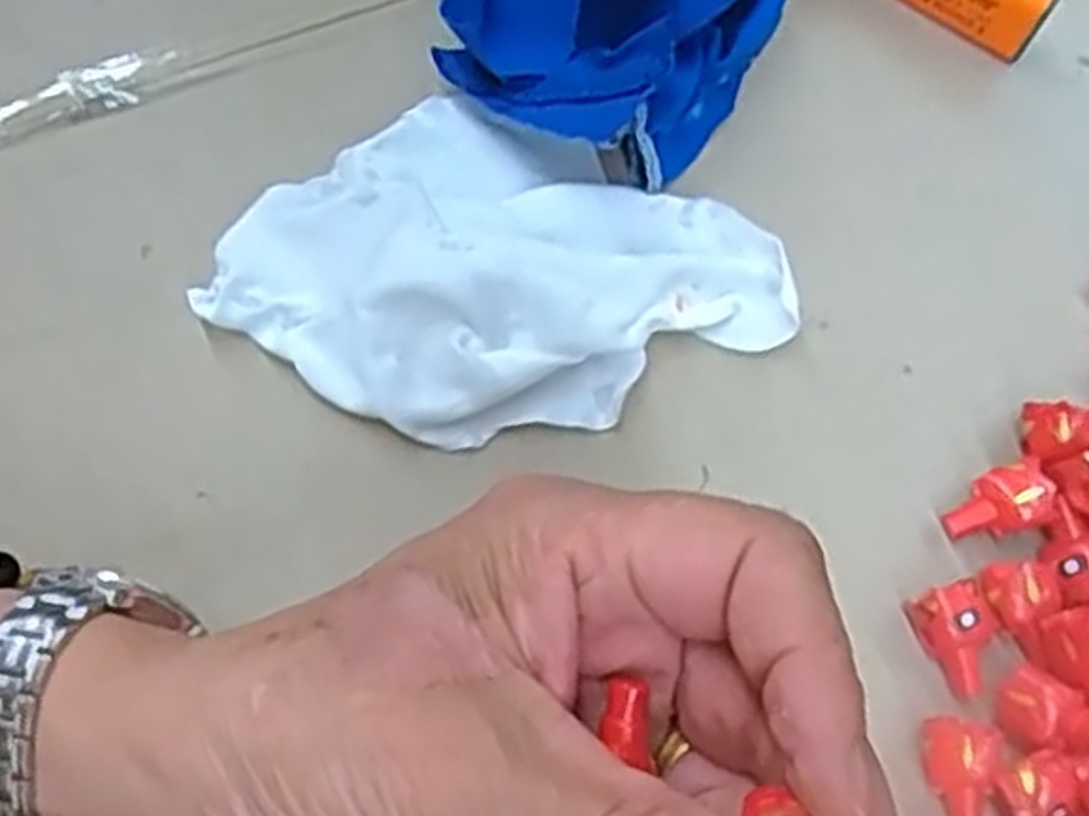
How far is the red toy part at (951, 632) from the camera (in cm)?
28.6
